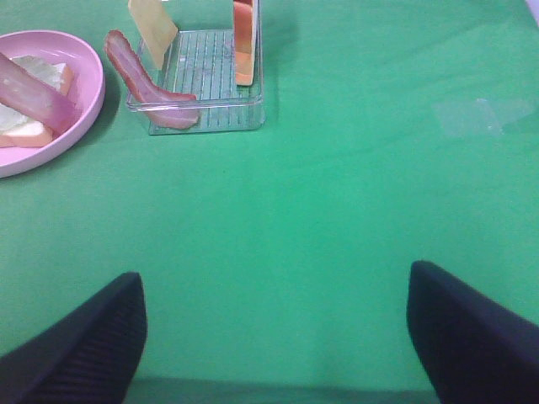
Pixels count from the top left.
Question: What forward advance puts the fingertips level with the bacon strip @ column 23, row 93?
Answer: Looks like 32.3 centimetres.

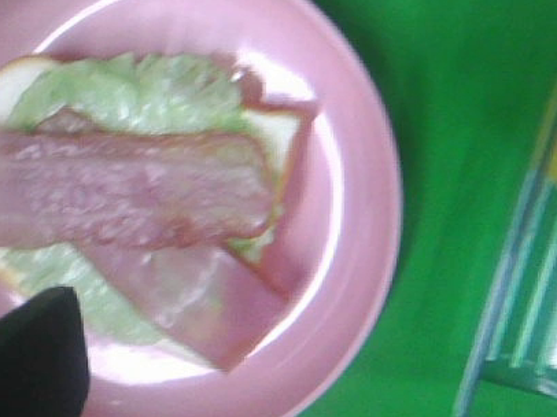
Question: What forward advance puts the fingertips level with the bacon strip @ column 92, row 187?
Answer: Looks like 14.9 centimetres.

